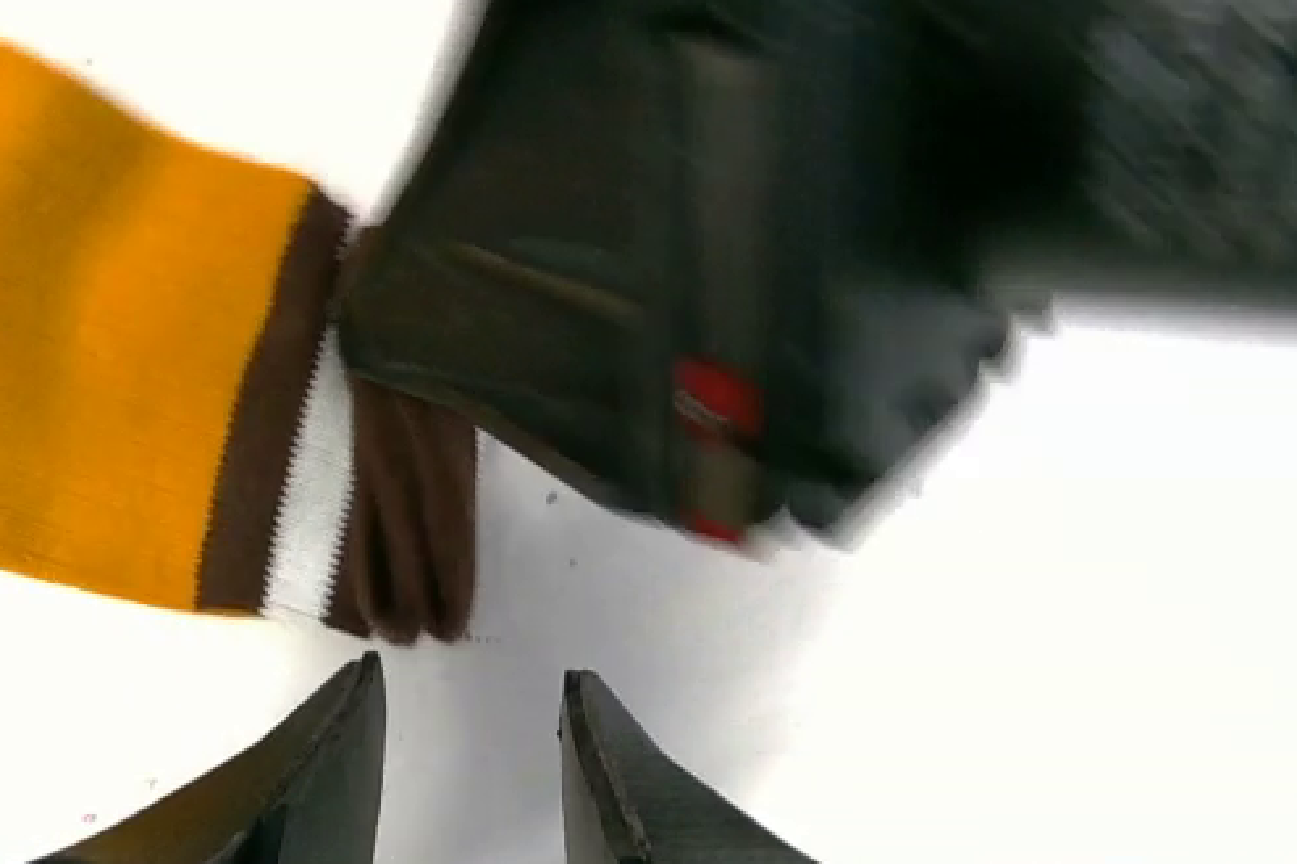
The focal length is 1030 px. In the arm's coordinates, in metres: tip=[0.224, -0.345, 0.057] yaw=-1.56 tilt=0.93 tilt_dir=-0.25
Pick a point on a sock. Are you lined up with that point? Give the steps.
Sock: pixel (6, 326)
Going straight down, the gripper lands at: (404, 663)
Error right in the picture ≈ -0.068 m
Error up in the picture ≈ 0.057 m
Picture right, in the arm's axes = (cos(yaw), sin(yaw)) = (cos(-1.56), sin(-1.56)) = (0.011, -1.000)
Picture up, in the arm's axes = (-sin(yaw), cos(yaw)) = (1.000, 0.011)
Move = error right × picture right + error up × picture up = -0.068 × (0.011, -1.000) + 0.057 × (1.000, 0.011) = (0.056, 0.069) m
Target = tip + move = (0.224, -0.345) + (0.056, 0.069) = (0.280, -0.276) m
Length of the move = √(0.056² + 0.069²) = 0.089 m
Lined up (within 0.02 m)? 0.089 ≥ 0.02, so no
